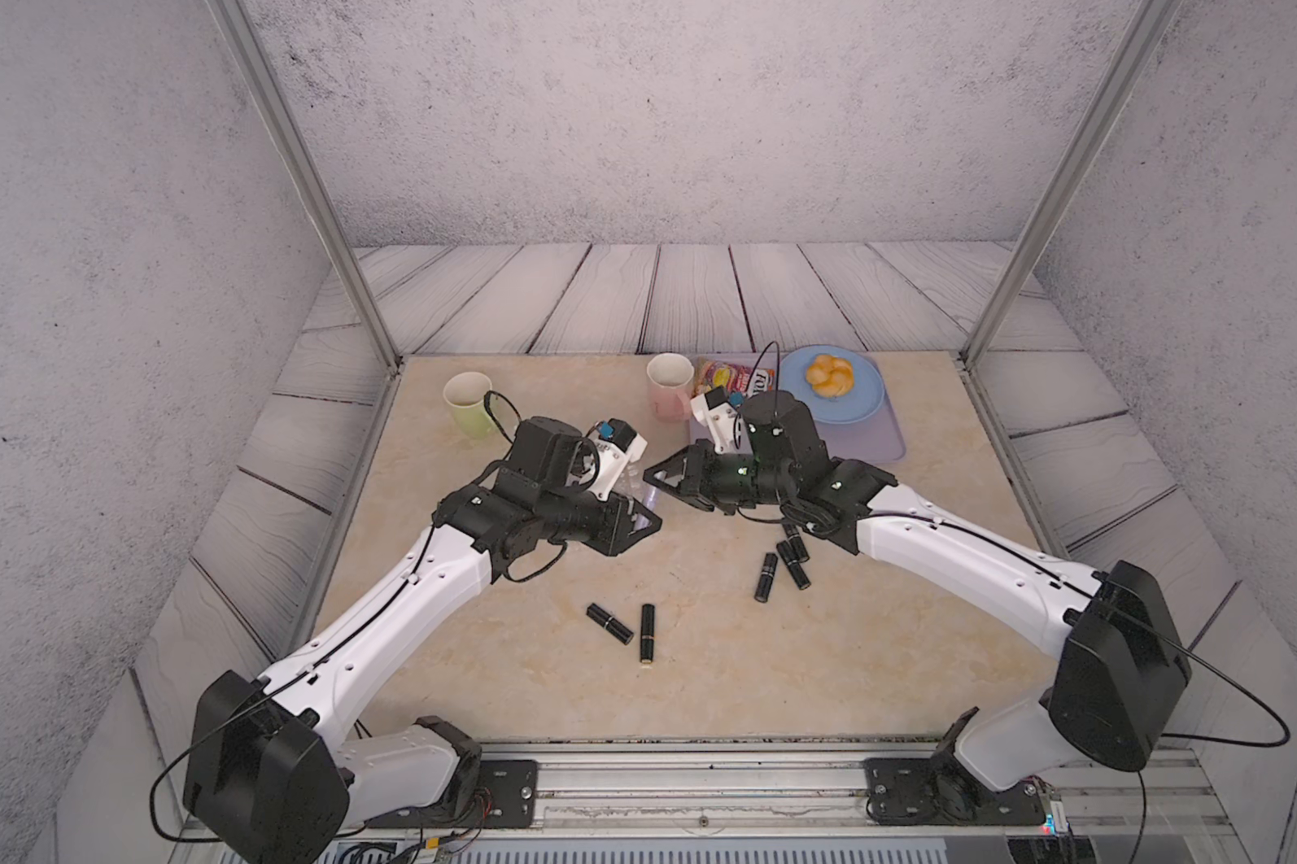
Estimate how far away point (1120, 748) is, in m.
0.437
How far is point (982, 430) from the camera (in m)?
1.119
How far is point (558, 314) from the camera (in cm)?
119.4
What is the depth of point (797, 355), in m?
1.209
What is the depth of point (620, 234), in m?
1.065
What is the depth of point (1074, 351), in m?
0.983
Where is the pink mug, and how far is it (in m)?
(668, 375), 1.072 m
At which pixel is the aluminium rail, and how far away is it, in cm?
(626, 788), 76.1 cm
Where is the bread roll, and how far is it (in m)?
(830, 377), 1.150 m
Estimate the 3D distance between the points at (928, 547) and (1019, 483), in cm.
70.3
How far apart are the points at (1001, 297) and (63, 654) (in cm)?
139.0
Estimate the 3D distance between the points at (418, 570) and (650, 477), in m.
0.309
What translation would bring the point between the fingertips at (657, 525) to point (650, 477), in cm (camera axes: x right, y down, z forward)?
-0.8, -6.1, -1.8
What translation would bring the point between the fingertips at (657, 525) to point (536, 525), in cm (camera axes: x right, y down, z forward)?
-11.9, -3.3, -16.5
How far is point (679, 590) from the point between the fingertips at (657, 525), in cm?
21.1
